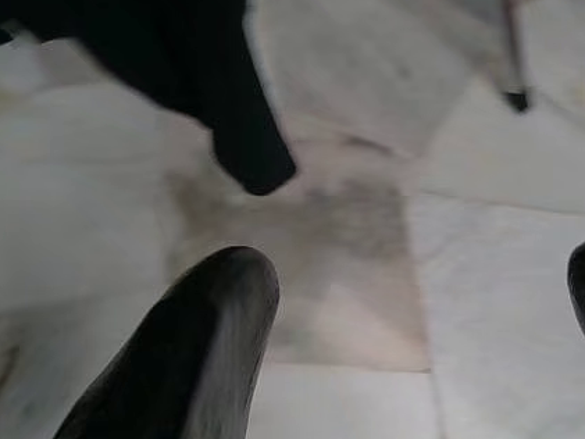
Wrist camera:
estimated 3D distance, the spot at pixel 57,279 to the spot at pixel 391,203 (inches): 18.6
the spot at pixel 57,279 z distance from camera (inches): 31.4
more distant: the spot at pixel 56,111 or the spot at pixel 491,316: spot at pixel 56,111
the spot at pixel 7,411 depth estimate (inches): 27.2
